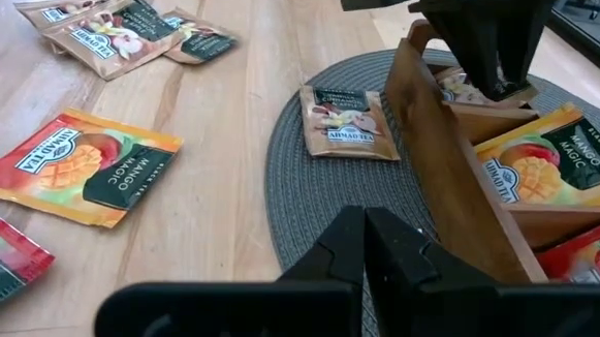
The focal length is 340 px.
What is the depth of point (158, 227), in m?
0.16
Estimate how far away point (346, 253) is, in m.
0.07
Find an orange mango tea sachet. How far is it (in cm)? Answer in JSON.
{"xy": [84, 169], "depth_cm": 17.5}
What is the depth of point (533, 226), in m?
0.16
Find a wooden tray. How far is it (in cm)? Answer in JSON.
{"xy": [492, 232], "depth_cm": 14.7}
